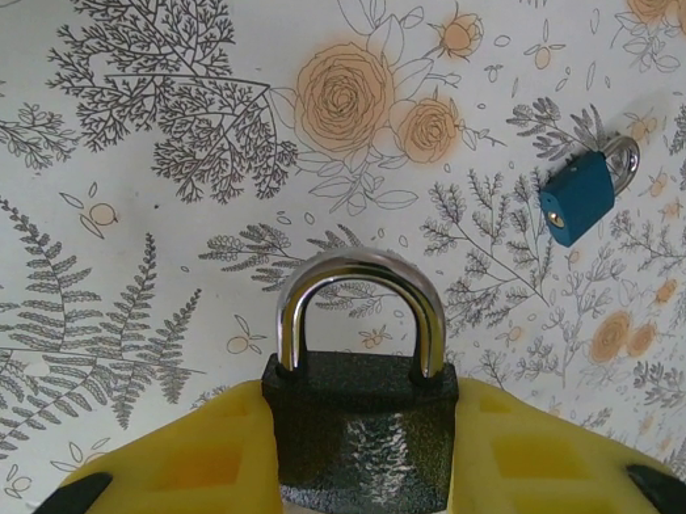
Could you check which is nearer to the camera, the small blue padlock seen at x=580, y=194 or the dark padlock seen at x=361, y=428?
It looks like the dark padlock is nearer.

